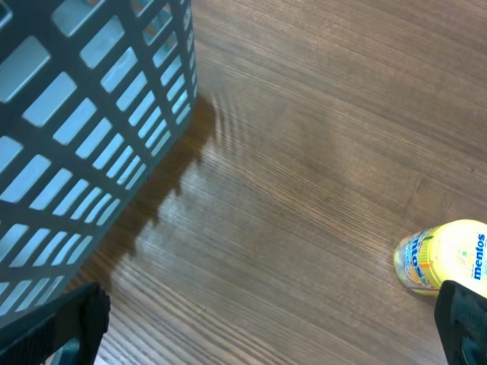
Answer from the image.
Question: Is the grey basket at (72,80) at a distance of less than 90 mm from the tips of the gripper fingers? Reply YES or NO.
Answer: NO

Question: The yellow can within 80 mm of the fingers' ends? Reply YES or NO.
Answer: NO

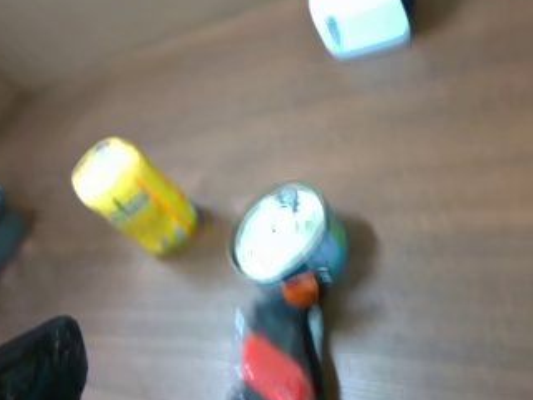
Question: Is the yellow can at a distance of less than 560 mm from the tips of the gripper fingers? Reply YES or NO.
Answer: YES

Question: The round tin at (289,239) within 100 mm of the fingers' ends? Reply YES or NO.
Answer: NO

